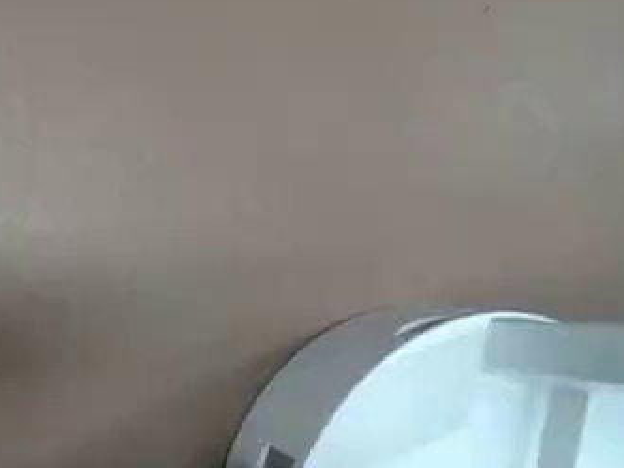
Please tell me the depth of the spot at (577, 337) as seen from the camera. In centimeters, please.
15.3 centimeters
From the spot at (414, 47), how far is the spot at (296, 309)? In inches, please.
3.2 inches
